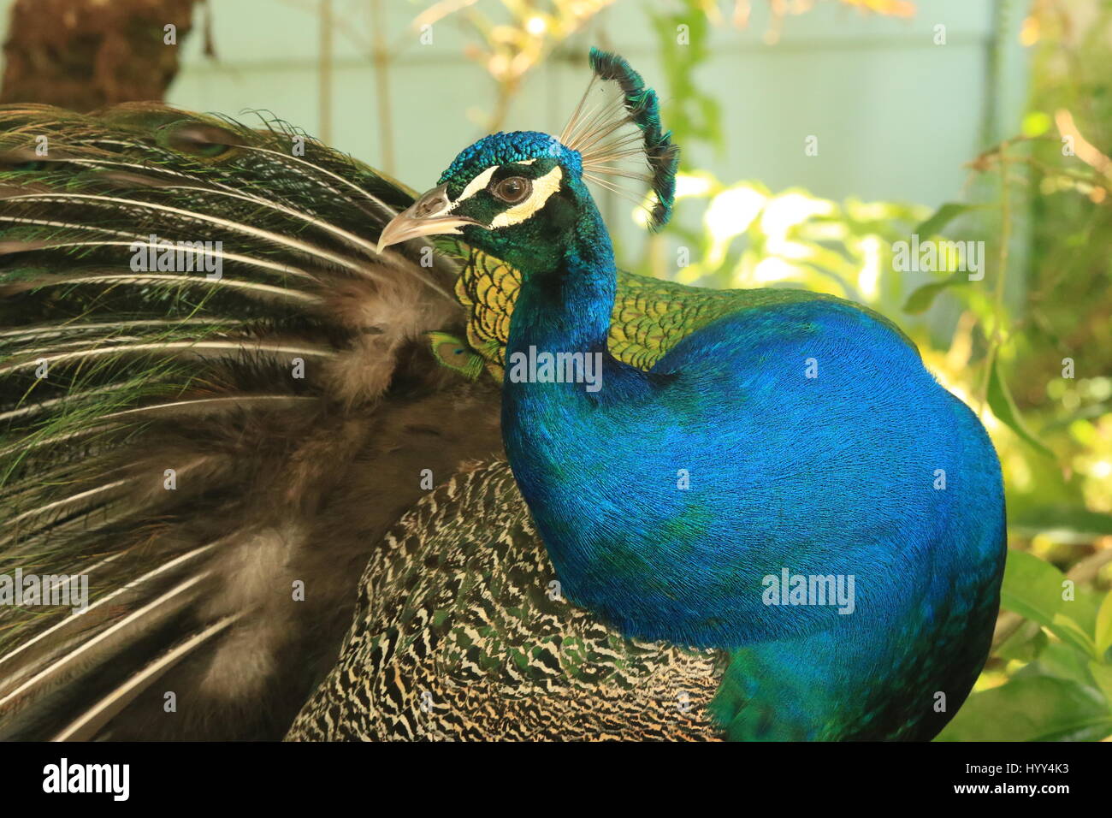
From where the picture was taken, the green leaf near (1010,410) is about 0.955 m away.
